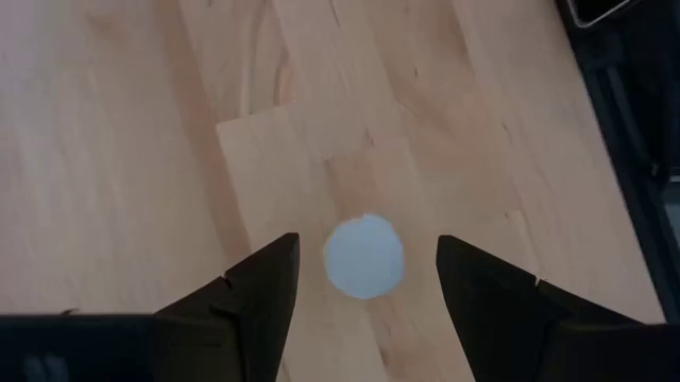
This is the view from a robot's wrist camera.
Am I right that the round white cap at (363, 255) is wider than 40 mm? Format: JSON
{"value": false}

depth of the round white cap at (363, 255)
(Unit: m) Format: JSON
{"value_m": 0.12}

